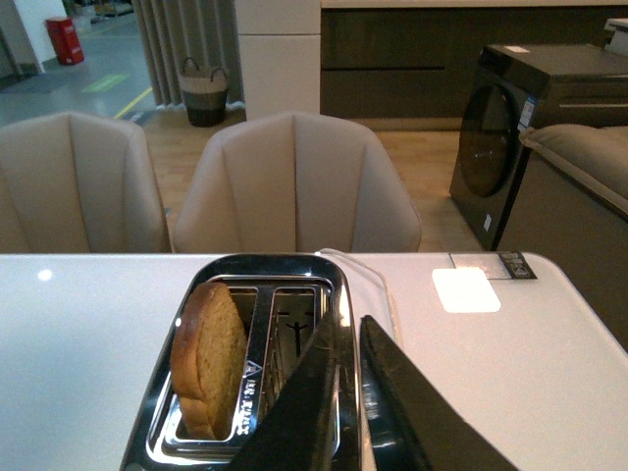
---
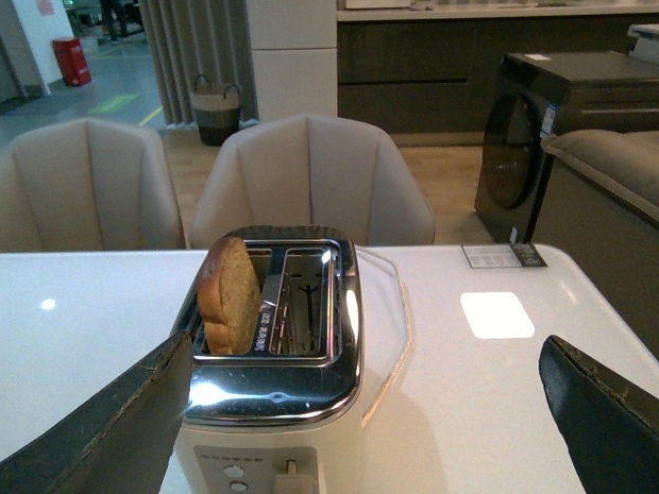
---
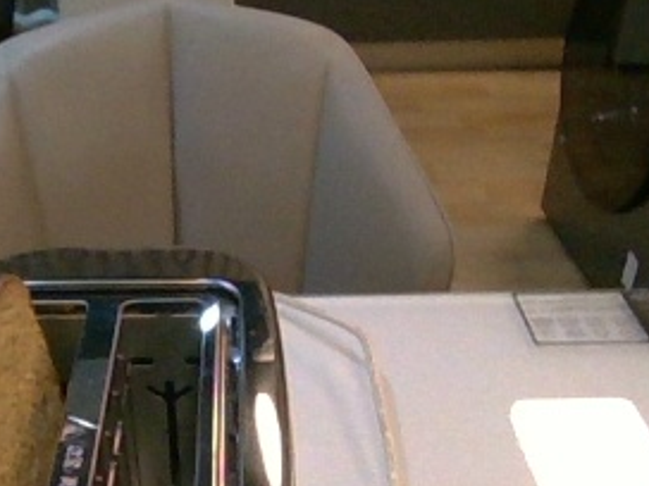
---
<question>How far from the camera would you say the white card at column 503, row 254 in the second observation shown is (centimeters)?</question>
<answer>Maybe 75.1 cm.</answer>
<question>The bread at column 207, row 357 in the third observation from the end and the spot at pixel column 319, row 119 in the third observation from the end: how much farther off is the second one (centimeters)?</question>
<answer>Roughly 57.8 cm.</answer>
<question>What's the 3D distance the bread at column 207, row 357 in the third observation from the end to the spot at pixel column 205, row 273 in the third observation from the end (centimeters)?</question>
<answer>Roughly 12.7 cm.</answer>
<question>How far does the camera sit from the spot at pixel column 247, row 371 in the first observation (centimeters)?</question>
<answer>That's 27.7 cm.</answer>
